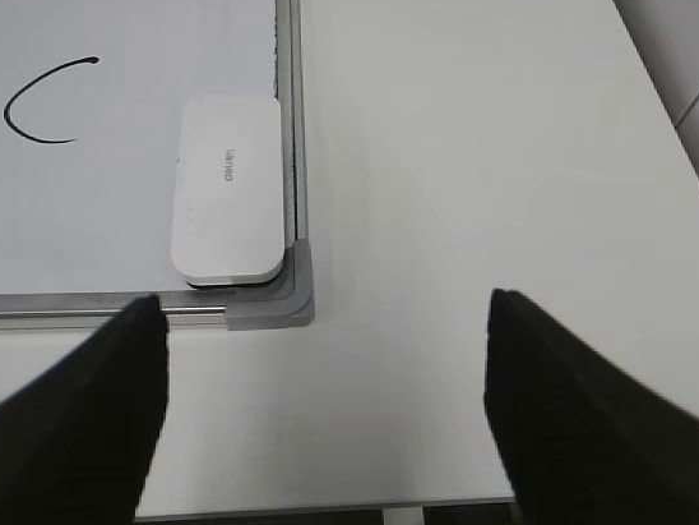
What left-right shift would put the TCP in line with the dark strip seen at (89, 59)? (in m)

0.16 meters to the left to line up with the dark strip seen at (89, 59).

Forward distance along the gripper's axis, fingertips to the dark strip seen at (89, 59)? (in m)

Estimated 0.36 meters.

